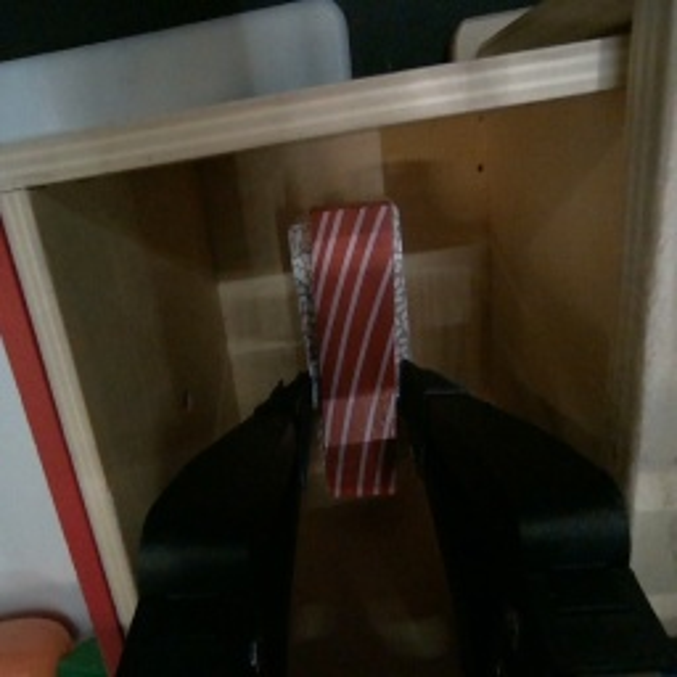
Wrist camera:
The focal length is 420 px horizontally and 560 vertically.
Prompt: Of the spot at column 159, row 294 and the spot at pixel column 659, row 286, which one is farther from the camera?
Response: the spot at column 159, row 294

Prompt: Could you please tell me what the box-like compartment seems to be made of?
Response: Wood, probably plywood

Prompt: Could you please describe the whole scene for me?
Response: A black two-fingered gripper reaches into an open compartment, with a striped item between its fingers. The lighting is dim. A red strip runs down the left side, and orange and green things peek in at the bottom left corner.

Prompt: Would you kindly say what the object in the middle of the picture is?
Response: A red item with white diagonal stripes

